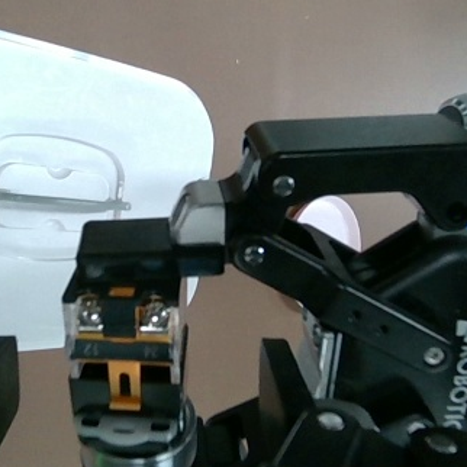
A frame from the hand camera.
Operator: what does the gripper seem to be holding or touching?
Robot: its finger seems to be at a small part with metal screws, though it's hard to tell if it's actually gripped.
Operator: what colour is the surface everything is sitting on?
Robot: brown
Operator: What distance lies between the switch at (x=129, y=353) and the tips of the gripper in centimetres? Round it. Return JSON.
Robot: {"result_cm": 2}
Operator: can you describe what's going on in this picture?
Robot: a black robotic gripper reaches in from the right over a brown surface. near its fingertip is a small black and orange part with metal screws and a round metal base. a white plastic box or lid with a handle sits at the upper left, and part of a pale round thing shows behind the gripper.
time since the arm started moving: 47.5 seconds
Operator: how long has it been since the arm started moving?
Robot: it's been 47.5 seconds since the arm started moving.
